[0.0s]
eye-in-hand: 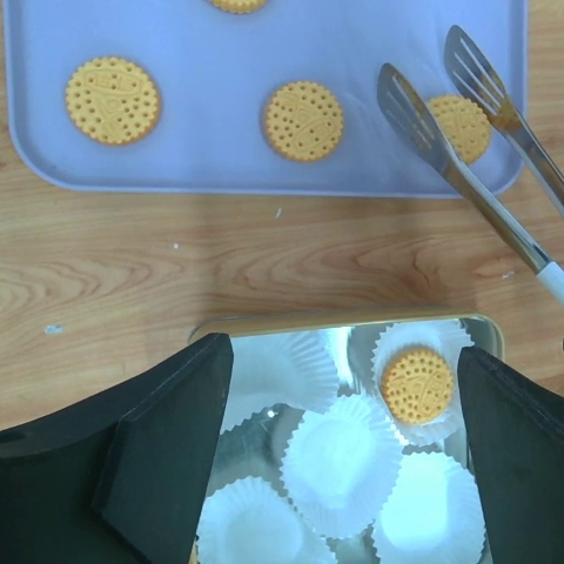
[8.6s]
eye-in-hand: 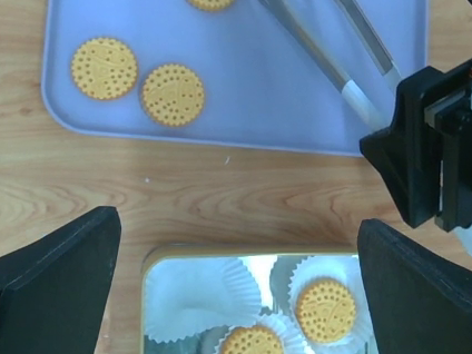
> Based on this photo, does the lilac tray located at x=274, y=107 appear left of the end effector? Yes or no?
no
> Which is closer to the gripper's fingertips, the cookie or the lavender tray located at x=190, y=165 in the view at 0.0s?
the lavender tray
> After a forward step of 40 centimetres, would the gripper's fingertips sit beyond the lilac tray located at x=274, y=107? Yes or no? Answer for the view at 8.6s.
yes
